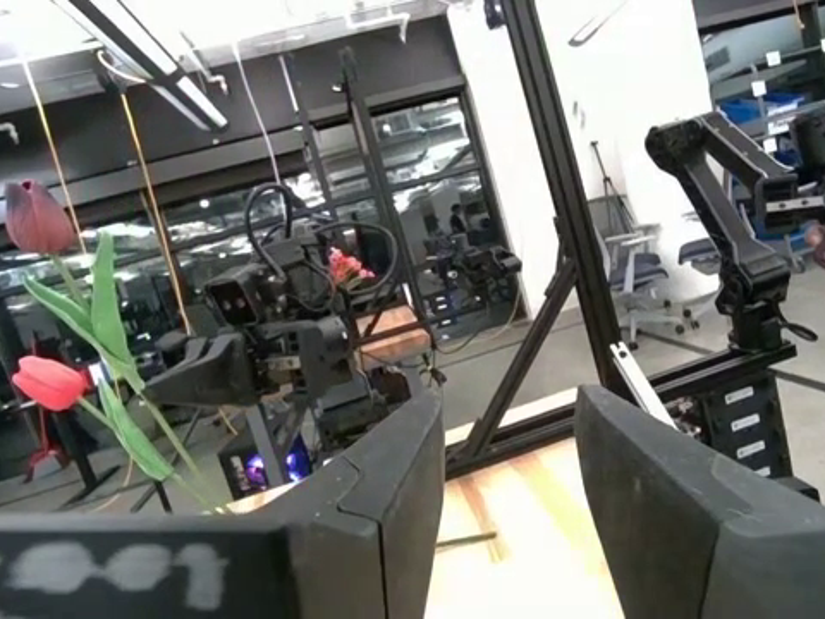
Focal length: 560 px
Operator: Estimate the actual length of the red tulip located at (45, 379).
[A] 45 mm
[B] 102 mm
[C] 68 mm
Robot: A
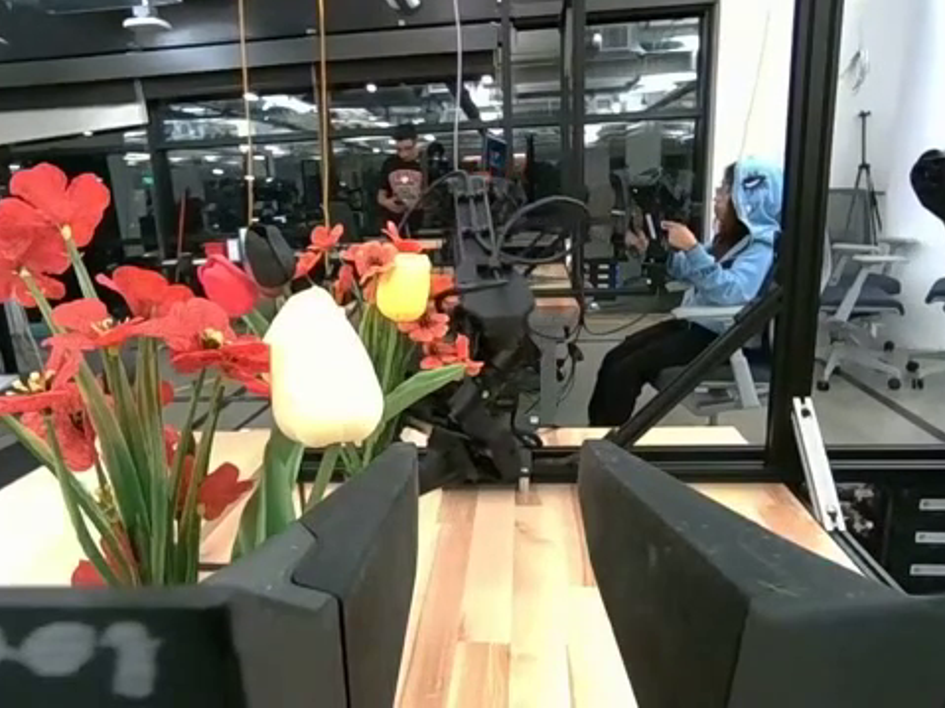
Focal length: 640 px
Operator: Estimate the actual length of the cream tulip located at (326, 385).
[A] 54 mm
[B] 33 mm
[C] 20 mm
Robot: A
